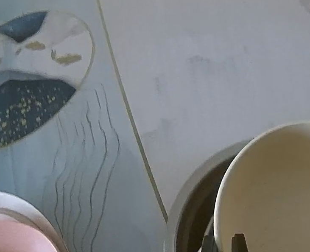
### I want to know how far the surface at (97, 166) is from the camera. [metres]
0.321m.

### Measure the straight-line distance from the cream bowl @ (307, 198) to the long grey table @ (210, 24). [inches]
Just about 12.4in.

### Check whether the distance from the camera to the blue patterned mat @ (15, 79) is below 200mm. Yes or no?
no

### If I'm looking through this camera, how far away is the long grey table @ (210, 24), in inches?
I'd estimate 16.5in.

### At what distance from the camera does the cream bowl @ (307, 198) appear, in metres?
It's about 0.160m away.

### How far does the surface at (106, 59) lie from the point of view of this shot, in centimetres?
Somewhere near 39.9cm.

